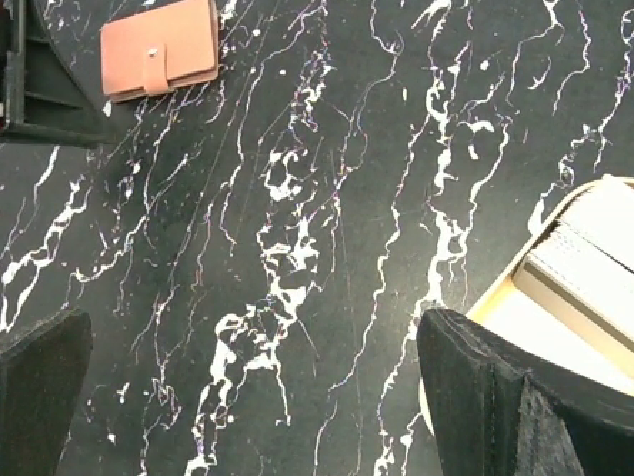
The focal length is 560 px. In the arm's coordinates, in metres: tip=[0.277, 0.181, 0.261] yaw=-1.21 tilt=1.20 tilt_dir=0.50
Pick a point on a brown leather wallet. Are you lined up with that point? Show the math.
Brown leather wallet: at (163, 49)
Going straight down, the gripper lands at: (390, 380)
Gap right in the image ≈ -0.167 m
Gap up in the image ≈ 0.276 m
Image right, in the arm's axes = (cos(yaw), sin(yaw)) = (cos(-1.21), sin(-1.21)) = (0.353, -0.936)
Image up, in the arm's axes = (-sin(yaw), cos(yaw)) = (0.936, 0.353)
Move = gap right × image right + gap up × image up = -0.167 × (0.353, -0.936) + 0.276 × (0.936, 0.353) = (0.199, 0.254) m
New position = tip + move = (0.277, 0.181) + (0.199, 0.254) = (0.476, 0.435) m
Length of the move = √(0.199² + 0.254²) = 0.323 m
Lined up (within 0.02 m)? 0.323 ≥ 0.02, so no
